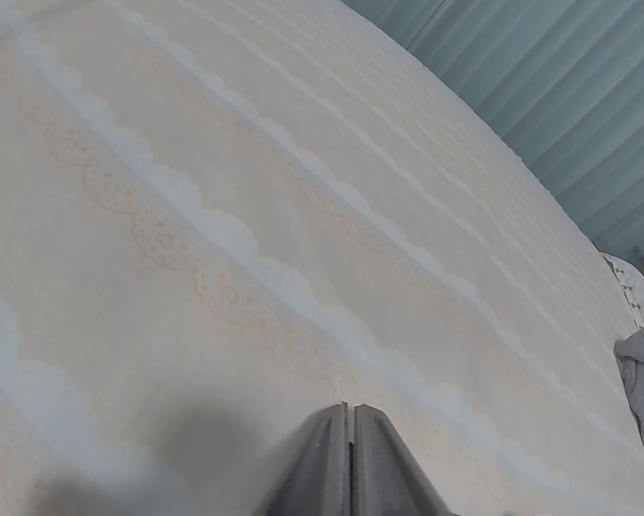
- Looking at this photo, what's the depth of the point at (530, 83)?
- Roughly 39.7 in from the viewpoint.
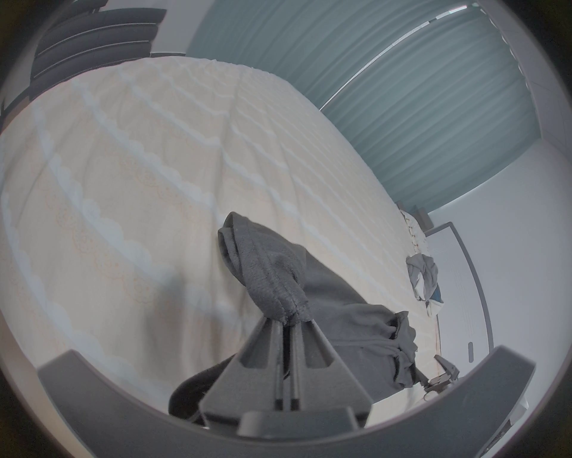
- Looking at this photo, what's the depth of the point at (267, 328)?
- Roughly 2.6 in from the viewpoint.
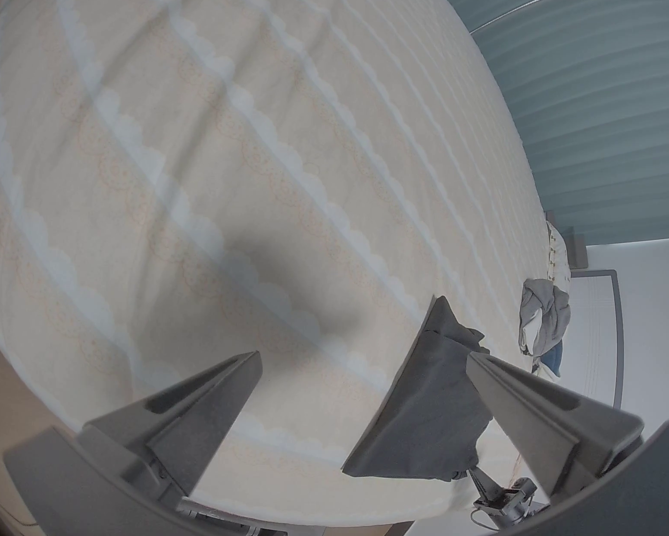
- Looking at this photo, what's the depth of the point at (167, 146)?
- Roughly 4.0 in from the viewpoint.
